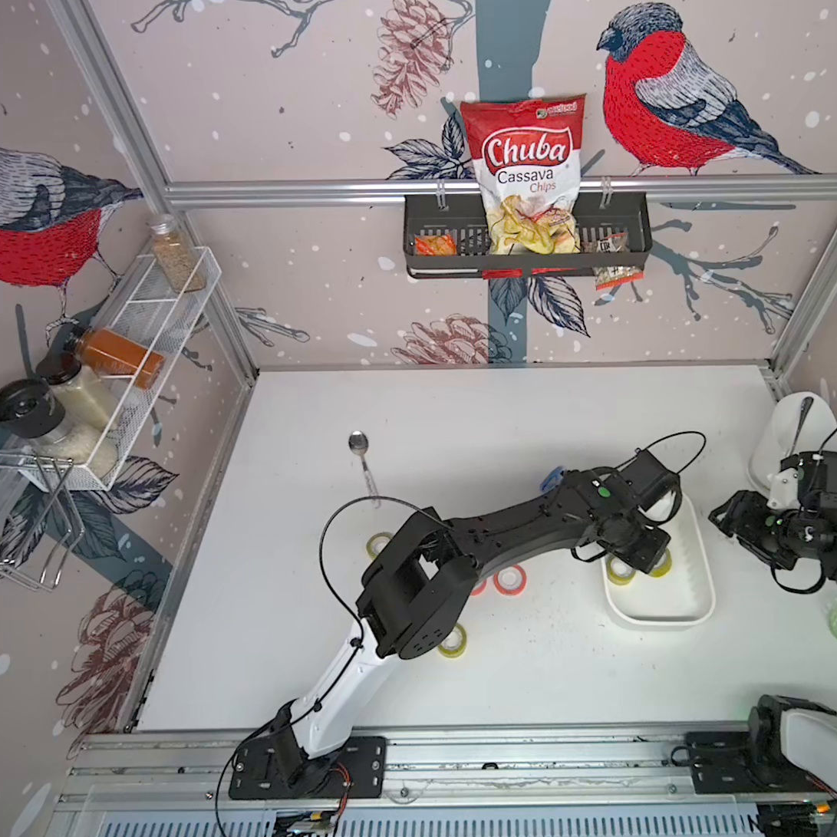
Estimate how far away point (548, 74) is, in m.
0.844
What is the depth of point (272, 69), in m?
0.815
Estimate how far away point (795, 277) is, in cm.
113.4
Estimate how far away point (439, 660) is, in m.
0.837
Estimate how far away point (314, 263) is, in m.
1.087
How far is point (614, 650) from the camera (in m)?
0.848
